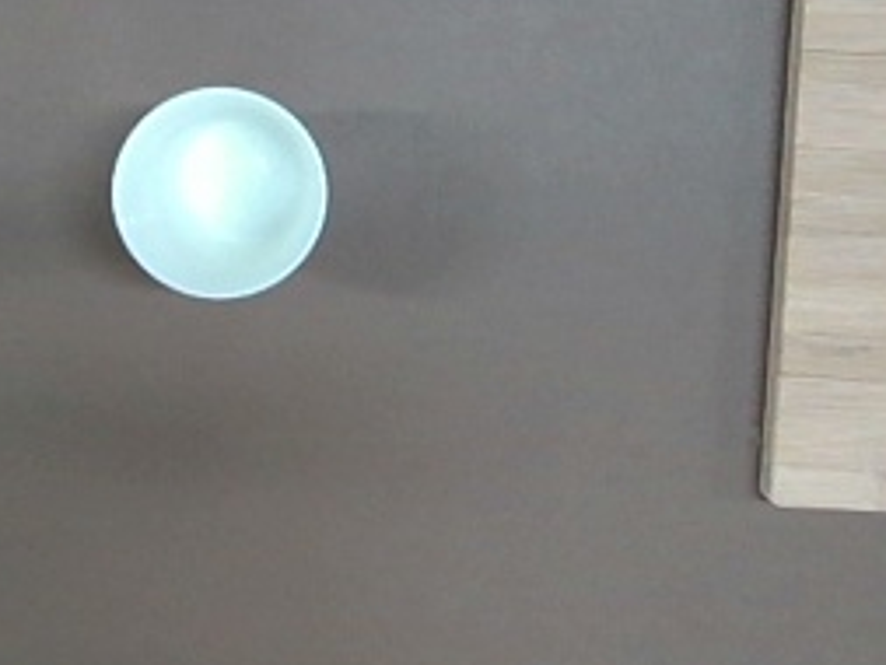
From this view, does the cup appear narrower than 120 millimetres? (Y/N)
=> Y.
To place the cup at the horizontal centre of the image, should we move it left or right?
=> right
